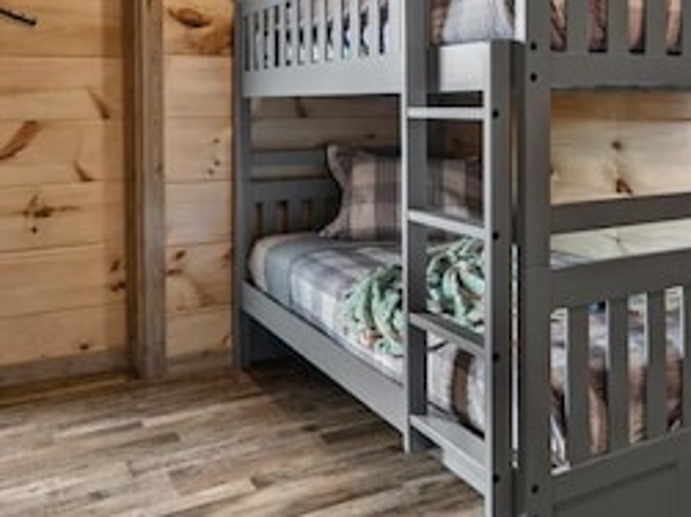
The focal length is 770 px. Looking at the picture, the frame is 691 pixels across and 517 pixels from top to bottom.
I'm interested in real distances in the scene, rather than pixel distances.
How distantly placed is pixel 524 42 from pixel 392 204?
5.06 ft

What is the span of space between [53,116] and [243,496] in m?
1.56

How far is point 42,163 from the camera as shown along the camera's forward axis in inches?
113

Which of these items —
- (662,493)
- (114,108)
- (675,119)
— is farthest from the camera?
(114,108)

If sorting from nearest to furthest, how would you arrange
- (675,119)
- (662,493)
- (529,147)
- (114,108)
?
(529,147) < (662,493) < (675,119) < (114,108)

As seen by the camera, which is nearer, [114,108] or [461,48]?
[461,48]

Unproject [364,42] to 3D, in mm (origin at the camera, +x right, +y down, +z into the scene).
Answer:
(53, -589, 2002)

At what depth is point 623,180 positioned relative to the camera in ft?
7.89

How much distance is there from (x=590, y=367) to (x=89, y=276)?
205 centimetres

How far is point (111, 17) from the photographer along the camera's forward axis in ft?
9.43

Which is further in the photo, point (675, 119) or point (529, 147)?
point (675, 119)

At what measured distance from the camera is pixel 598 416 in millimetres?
1607

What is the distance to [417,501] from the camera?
2.16m

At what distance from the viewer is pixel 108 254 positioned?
304 centimetres

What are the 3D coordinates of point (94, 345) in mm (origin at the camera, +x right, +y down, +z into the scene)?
(-950, 302, 3073)

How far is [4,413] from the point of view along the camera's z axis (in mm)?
2751

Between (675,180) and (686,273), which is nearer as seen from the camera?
(686,273)

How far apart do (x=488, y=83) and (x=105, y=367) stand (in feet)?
7.18

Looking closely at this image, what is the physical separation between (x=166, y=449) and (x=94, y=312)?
0.80m

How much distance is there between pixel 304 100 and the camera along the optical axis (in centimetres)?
312

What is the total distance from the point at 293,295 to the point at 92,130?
1.04 metres

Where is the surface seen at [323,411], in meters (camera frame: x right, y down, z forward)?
(-0.07, 0.49, 2.73)

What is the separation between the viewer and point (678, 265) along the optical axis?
164 cm
